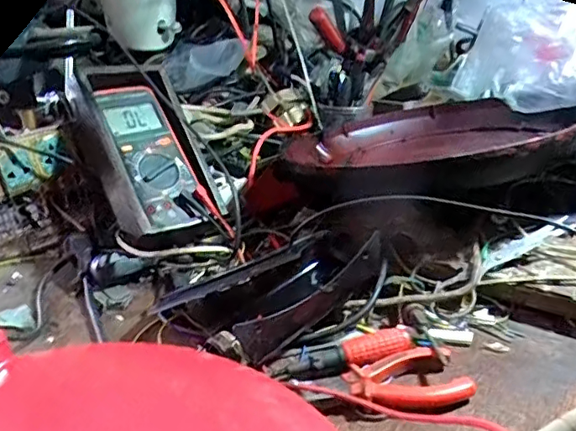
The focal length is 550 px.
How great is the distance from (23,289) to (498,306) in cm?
46.7

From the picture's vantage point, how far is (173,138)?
2.110ft

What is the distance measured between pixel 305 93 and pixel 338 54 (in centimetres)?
13.4

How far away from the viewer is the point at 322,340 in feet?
1.50

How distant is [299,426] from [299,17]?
0.97 metres

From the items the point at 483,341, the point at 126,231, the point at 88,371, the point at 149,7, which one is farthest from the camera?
the point at 149,7

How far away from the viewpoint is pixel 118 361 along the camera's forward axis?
0.35m

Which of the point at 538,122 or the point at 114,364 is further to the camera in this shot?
the point at 538,122

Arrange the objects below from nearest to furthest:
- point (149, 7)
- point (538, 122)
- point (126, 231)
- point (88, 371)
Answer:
point (88, 371) < point (126, 231) < point (538, 122) < point (149, 7)

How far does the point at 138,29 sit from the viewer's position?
1.01 meters

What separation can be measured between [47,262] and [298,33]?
2.401 feet

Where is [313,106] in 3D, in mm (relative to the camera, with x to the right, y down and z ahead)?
(39, -169, 854)

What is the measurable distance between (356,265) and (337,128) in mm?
403

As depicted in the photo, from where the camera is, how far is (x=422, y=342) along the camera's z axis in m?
0.45

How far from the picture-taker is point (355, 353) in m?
0.42

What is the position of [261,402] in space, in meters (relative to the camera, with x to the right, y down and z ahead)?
(-0.015, 0.104, 0.308)

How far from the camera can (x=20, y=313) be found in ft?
1.75

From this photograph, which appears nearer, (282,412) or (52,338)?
(282,412)

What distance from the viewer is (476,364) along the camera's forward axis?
0.43 m

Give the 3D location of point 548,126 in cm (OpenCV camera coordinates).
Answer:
(29.5, -10.1, 62.8)

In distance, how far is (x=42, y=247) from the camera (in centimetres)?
65.9

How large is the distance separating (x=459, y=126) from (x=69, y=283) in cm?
50.7

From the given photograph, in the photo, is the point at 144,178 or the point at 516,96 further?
the point at 516,96
